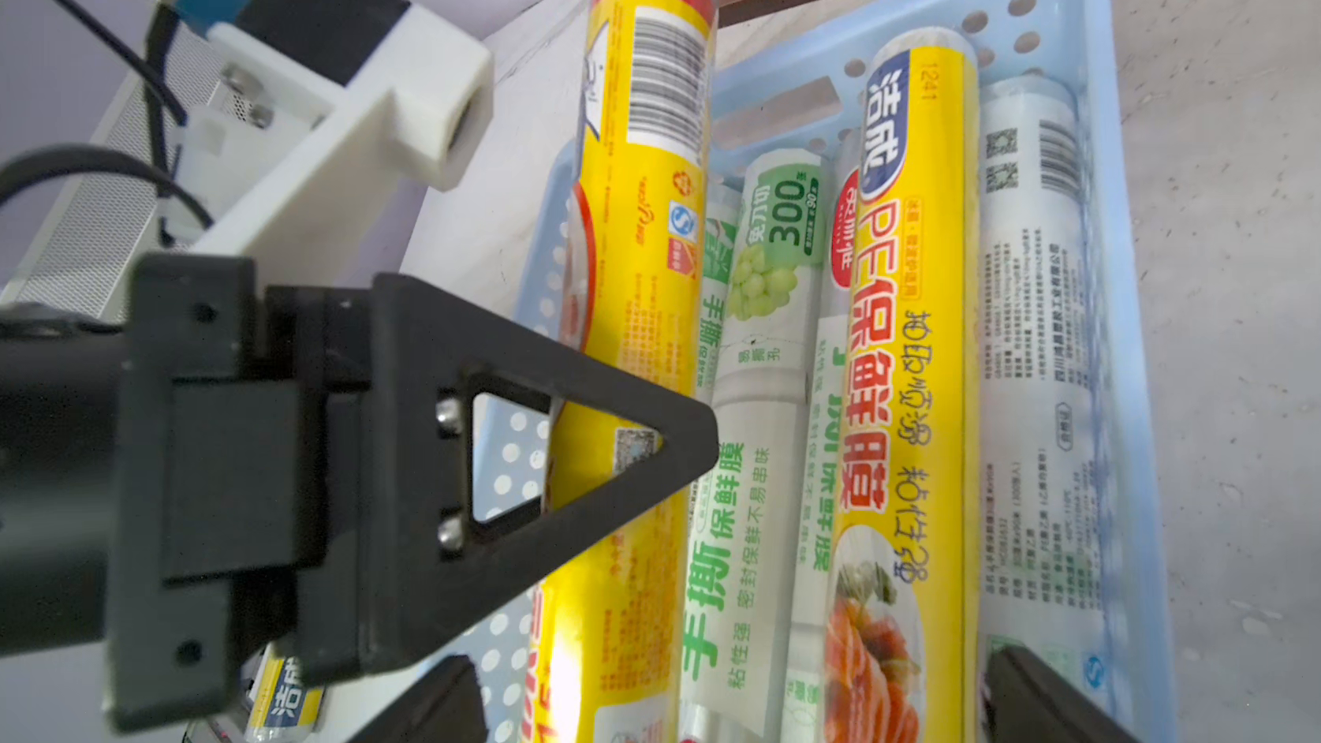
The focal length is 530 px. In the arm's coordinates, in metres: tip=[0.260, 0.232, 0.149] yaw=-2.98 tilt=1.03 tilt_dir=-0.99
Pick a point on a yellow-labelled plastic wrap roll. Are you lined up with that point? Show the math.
Yellow-labelled plastic wrap roll: at (893, 741)
Where the gripper would land if lowered vertically: (846, 671)
Error right in the picture ≈ 0.009 m
Error up in the picture ≈ -0.014 m
Picture right, in the arm's axes = (cos(yaw), sin(yaw)) = (cos(-2.98), sin(-2.98)) = (-0.987, -0.161)
Picture up, in the arm's axes = (-sin(yaw), cos(yaw)) = (0.161, -0.987)
Move = error right · picture right + error up · picture up = 0.009 · (-0.987, -0.161) + (-0.014) · (0.161, -0.987) = (-0.011, 0.012) m
New position = tip + move = (0.260, 0.232) + (-0.011, 0.012) = (0.249, 0.244) m
Distance to move = √((-0.011)² + 0.012²) = 0.016 m
Lined up (within 0.02 m)? 0.016 < 0.02, so yes
